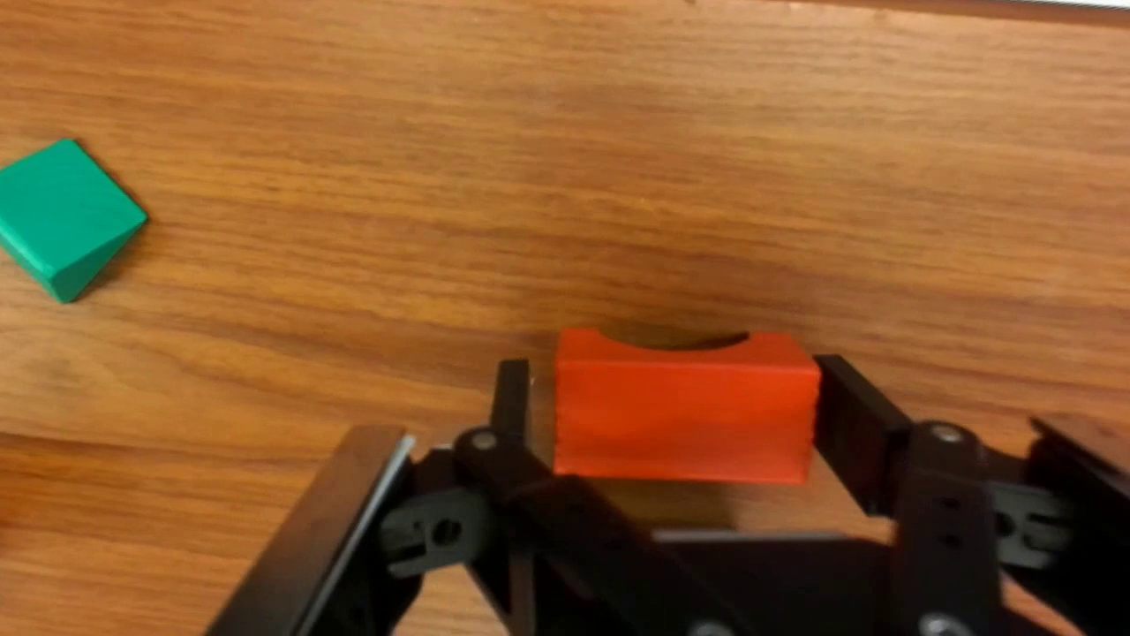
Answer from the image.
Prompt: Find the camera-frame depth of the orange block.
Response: About 5.9in

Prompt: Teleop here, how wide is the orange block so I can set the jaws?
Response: About 1.2in

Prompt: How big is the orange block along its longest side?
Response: About 2.4in

